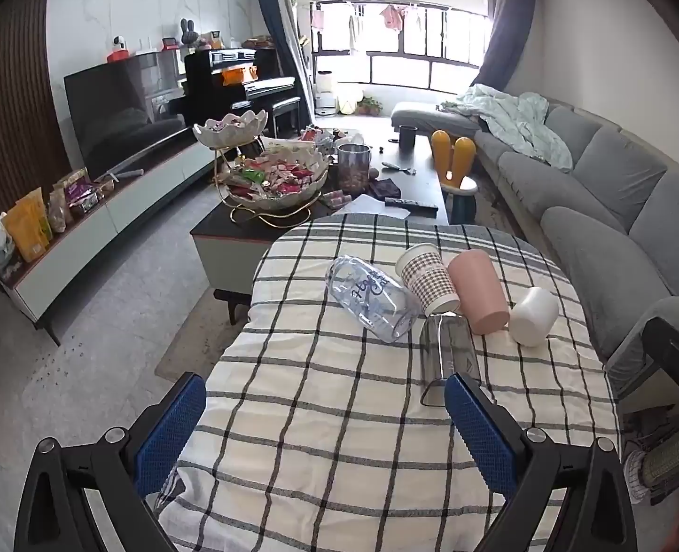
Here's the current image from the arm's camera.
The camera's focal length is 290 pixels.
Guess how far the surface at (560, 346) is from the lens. Roughly 33.9 centimetres.
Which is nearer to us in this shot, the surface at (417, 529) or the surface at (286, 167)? The surface at (417, 529).
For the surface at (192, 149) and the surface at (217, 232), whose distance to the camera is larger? The surface at (192, 149).
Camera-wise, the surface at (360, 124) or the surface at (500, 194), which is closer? The surface at (500, 194).
